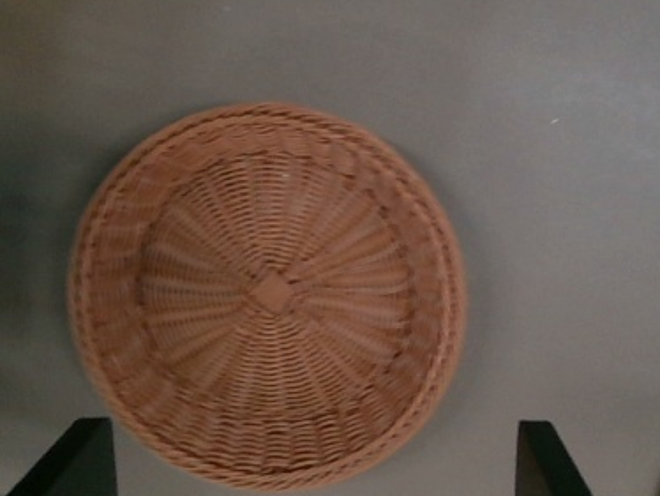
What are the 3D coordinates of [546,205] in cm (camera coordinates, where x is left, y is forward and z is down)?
(-17.0, 52.9, -3.4)

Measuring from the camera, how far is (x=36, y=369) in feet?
1.959

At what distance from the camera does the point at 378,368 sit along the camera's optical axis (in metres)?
0.549

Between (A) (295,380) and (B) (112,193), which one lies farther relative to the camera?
(A) (295,380)

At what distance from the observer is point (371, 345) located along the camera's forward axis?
54.8 centimetres

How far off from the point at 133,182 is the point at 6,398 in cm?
23.8

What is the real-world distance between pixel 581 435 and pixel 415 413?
0.514 ft

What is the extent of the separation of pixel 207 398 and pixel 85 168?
210mm

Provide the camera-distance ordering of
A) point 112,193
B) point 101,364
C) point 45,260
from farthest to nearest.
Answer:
point 45,260
point 101,364
point 112,193

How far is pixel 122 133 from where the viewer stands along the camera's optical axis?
21.68 inches

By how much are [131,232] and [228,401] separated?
0.157m

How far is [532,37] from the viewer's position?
506 millimetres

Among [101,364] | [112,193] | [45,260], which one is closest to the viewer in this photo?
[112,193]

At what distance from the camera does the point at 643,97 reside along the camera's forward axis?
0.506 meters

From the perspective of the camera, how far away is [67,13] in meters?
0.537

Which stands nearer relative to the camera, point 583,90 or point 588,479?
point 583,90

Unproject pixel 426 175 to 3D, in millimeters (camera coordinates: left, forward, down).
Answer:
(-76, 533, -57)

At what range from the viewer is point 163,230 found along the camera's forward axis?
0.549 meters

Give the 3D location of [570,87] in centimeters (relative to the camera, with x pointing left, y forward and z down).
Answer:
(-18.5, 51.0, -12.4)

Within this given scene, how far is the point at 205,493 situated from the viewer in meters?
0.604

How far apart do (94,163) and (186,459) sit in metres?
0.244

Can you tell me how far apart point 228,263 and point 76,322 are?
12.0 centimetres
